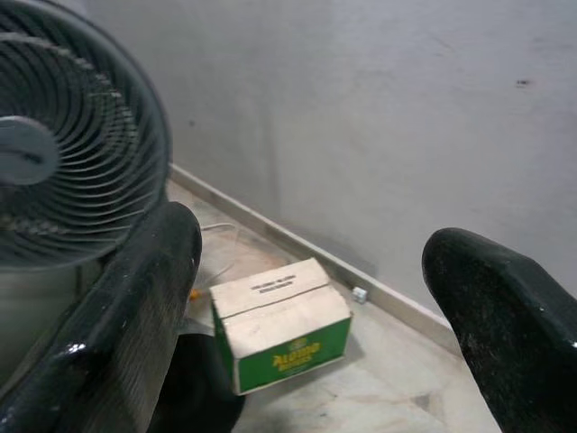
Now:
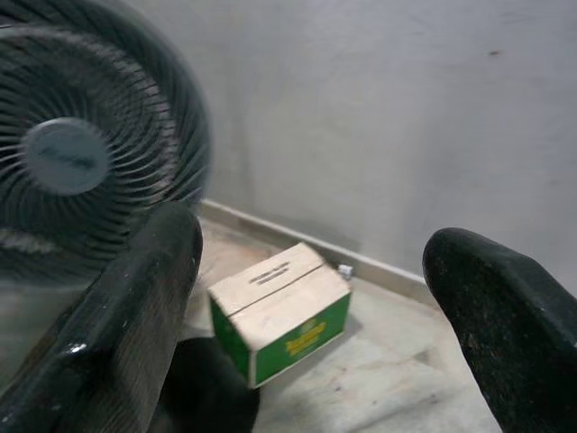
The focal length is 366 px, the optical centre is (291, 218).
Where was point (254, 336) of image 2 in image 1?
[239, 344]
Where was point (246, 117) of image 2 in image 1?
[275, 127]
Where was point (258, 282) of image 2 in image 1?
[260, 290]
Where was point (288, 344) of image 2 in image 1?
[276, 358]
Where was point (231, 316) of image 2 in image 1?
[224, 319]
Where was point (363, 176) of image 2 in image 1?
[381, 199]
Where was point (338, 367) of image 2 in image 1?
[329, 392]
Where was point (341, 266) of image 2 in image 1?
[356, 289]
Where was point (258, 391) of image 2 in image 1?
[243, 398]
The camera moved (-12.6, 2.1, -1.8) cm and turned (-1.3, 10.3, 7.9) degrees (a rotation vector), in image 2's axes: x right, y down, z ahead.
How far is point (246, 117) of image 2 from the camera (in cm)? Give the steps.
In image 1: (275, 127)
Lens distortion: small
With the camera's turn undone = (275, 127) rotated by (1.3, -10.3, -7.9) degrees = (194, 123)
Parallax in x = 194 − 246 = -52 px
Pixels from centre = 194 − 291 = -97 px
Depth = (focal length × move right − pixels from centre × move ahead) ÷ parallax = (366 × (-12.6) − (-97) × (-1.8)) ÷ (-52) = (-4611.6 − 174.6) ÷ (-52) = -4786.2 ÷ (-52) = 92.0 cm
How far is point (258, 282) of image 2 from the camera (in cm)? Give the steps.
In image 1: (260, 290)
Lens distortion: small
With the camera's turn undone = (260, 290) rotated by (1.3, -10.3, -7.9) degrees = (203, 292)
Parallax in x = 203 − 258 = -55 px
Pixels from centre = 203 − 291 = -88 px
Depth = (focal length × move right − pixels from centre × move ahead) ÷ parallax = (366 × (-12.6) − (-88) × (-1.8)) ÷ (-55) = (-4611.6 − 158.4) ÷ (-55) = -4770 ÷ (-55) = 86.7 cm
